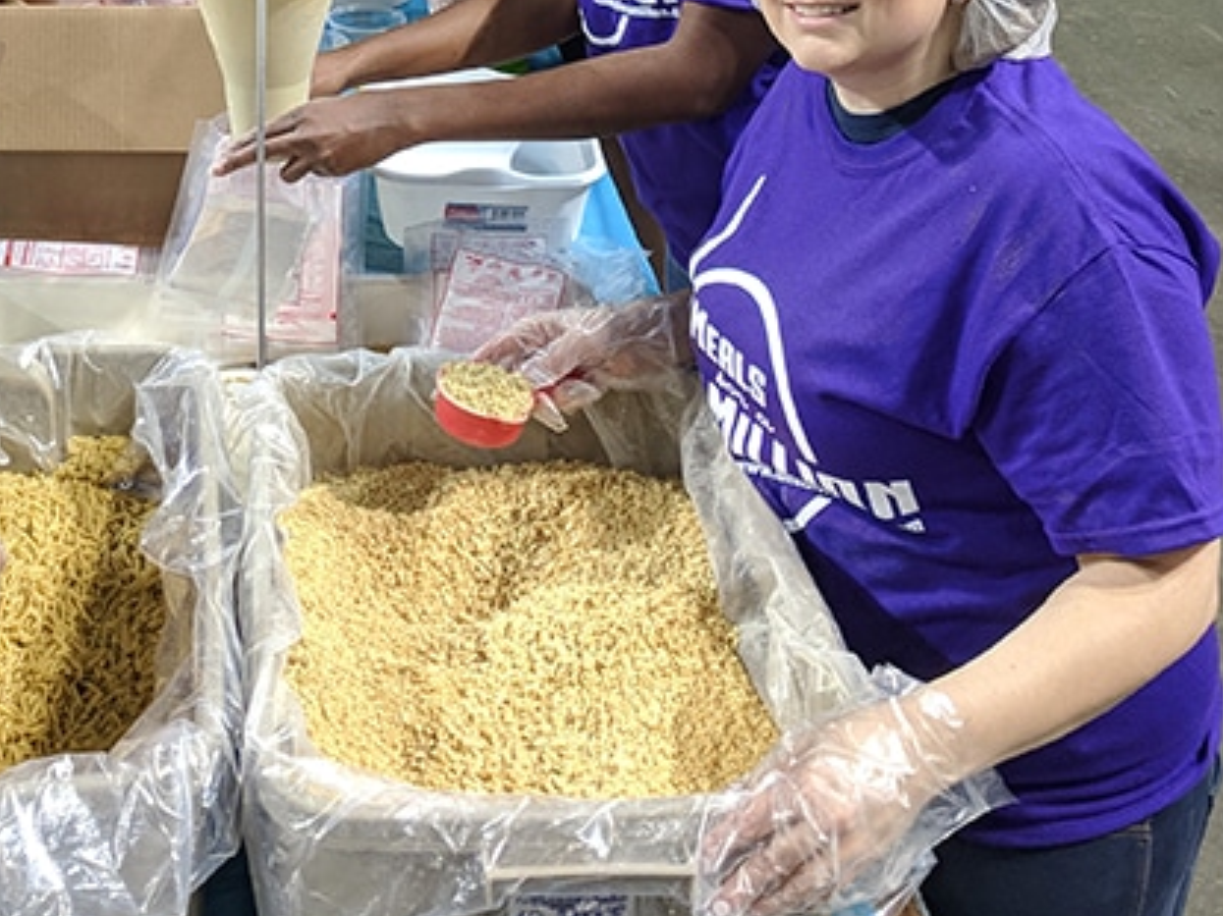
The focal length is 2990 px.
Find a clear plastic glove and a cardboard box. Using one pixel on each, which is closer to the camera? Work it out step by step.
Clear plastic glove: at (838, 817), depth ~ 197.1 cm
Cardboard box: at (89, 107), depth ~ 316.4 cm
Depths: 197.1 < 316.4
Closer to the camera: clear plastic glove
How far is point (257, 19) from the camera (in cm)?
248.2
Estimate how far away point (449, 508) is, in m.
2.453
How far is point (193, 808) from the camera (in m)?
2.035
